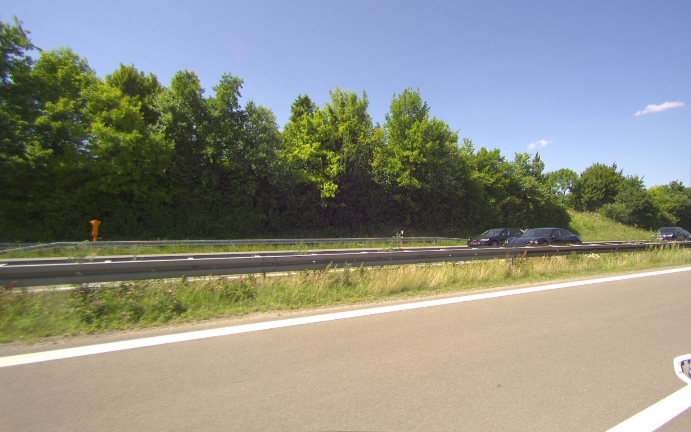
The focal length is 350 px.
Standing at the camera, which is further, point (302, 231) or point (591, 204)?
point (591, 204)

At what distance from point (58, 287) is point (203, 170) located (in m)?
22.3

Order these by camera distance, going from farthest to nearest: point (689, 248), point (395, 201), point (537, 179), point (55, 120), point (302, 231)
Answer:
point (537, 179), point (395, 201), point (302, 231), point (55, 120), point (689, 248)

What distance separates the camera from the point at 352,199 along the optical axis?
35.5 meters

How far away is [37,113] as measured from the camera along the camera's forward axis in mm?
21996

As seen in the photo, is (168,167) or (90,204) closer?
(90,204)

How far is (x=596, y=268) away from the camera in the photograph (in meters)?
11.2

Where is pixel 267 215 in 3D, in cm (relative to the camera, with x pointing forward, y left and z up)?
(3020, 686, 22)

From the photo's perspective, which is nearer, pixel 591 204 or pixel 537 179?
pixel 537 179

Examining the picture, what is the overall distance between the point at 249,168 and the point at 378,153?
1286 cm

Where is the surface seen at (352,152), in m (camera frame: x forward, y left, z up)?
(32.51, -0.40, 5.87)

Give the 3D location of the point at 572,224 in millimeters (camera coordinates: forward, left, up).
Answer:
(53811, -34019, -820)

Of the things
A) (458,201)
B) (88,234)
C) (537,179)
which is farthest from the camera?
(537,179)

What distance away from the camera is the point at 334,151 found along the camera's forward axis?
32.8 metres

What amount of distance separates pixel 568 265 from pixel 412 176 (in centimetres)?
2460

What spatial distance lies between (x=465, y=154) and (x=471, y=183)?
444 cm

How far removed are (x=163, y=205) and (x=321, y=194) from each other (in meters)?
12.4

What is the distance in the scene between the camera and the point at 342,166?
104 ft

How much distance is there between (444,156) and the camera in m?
37.5

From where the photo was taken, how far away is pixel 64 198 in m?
22.3

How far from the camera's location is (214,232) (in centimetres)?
2782

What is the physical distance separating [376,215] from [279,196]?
1090cm

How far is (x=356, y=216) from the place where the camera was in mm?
35136
